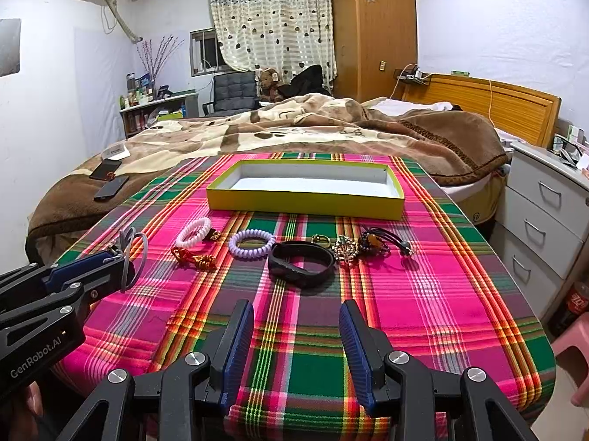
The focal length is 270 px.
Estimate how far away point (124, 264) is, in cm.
14.8
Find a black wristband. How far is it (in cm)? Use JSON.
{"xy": [280, 267], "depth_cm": 25.3}
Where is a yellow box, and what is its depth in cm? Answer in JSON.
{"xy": [312, 177], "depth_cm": 48.5}
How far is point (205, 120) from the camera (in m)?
1.630
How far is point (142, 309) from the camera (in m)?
0.221
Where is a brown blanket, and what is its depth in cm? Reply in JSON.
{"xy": [459, 148], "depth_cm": 81.7}
